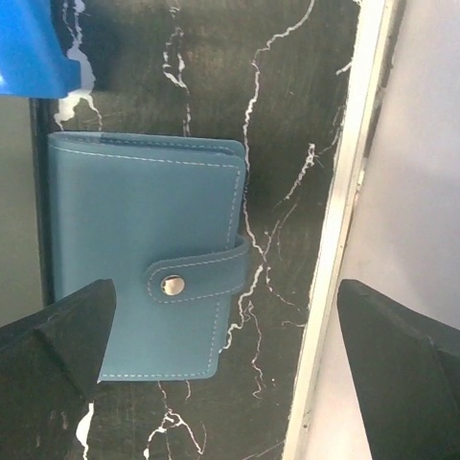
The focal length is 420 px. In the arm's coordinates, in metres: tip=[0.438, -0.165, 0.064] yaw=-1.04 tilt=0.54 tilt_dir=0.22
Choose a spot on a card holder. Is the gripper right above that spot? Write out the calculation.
Card holder: at (145, 240)
Going straight down, the gripper lands at: (215, 260)
Offset right in the image ≈ -0.027 m
Offset up in the image ≈ 0.011 m
Image right, in the arm's axes = (cos(yaw), sin(yaw)) = (cos(-1.04), sin(-1.04)) = (0.506, -0.862)
Image up, in the arm's axes = (-sin(yaw), cos(yaw)) = (0.862, 0.506)
Move = offset right × image right + offset up × image up = -0.027 × (0.506, -0.862) + 0.011 × (0.862, 0.506) = (-0.004, 0.029) m
New position = tip + move = (0.438, -0.165) + (-0.004, 0.029) = (0.434, -0.136) m
Distance to move = √((-0.004)² + 0.029²) = 0.029 m
Lined up (within 0.02 m)? 0.029 ≥ 0.02, so no
